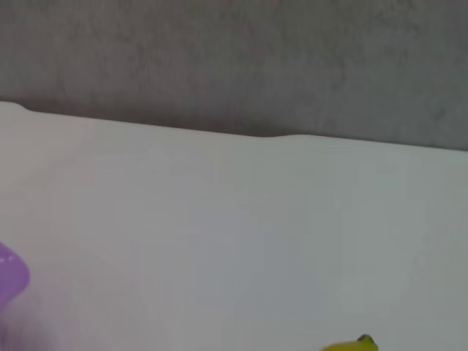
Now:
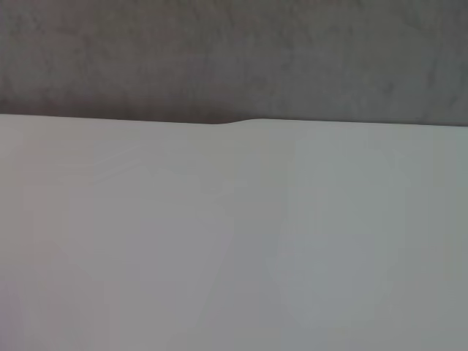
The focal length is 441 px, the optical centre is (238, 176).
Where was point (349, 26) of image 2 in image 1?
[405, 50]
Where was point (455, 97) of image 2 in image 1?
out of view
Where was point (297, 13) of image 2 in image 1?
[353, 34]
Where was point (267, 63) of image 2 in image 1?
[317, 81]
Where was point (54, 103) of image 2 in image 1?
[102, 106]
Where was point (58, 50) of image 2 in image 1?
[112, 55]
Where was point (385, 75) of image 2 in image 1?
[437, 101]
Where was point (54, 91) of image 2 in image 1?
[104, 94]
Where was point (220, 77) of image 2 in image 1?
[268, 91]
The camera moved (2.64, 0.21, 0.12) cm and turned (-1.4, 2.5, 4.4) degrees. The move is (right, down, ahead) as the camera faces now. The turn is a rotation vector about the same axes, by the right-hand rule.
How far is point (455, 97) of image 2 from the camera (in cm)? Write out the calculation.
In image 1: out of view, so can't triangulate
Estimated depth ≈ 48.4 cm
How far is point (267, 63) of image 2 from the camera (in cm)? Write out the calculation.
In image 1: (317, 81)
Lens distortion: small
Corrected for the turn = (317, 81) rotated by (1.4, -2.5, -4.4) degrees = (290, 65)
Shift in x = 290 − 267 = 23 px
Pixels from centre = 290 − 238 = 52 px
Depth = (focal length × move right − pixels from centre × move ahead) / shift = (441 × 2.64 − 52 × 0.12) / 23 = (1164.24 − 6.24) / 23 = 1158 / 23 = 50.3 cm
